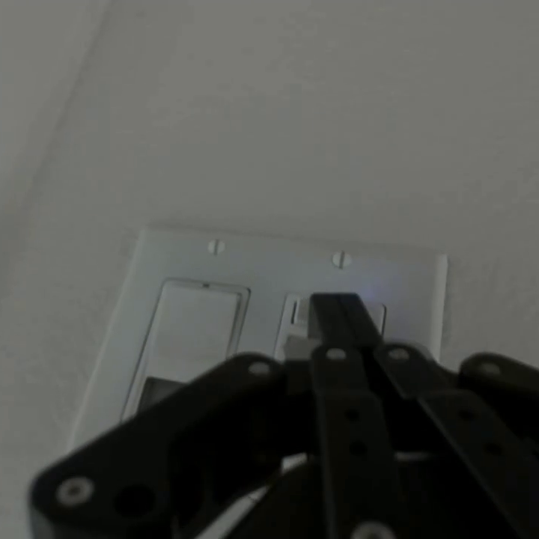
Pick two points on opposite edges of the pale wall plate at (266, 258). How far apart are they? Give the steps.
Actual span ≈ 12.2 cm
Opposite edges: (104, 340), (440, 253)
Span in pixels = √((440 - 104)² + (340 - 253)²) = 347 px
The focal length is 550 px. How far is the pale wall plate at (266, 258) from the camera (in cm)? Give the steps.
Depth = focal length × actual span / span in pixels = 550 × 12.2 / 347 = 19.3 cm
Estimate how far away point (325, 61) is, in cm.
24.3
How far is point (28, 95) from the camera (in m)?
0.26
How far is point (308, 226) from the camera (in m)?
0.21
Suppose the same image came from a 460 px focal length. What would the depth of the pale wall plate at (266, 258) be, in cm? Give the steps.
Depth = focal length × actual span / span in pixels = 460 × 12.2 / 347 = 16.2 cm
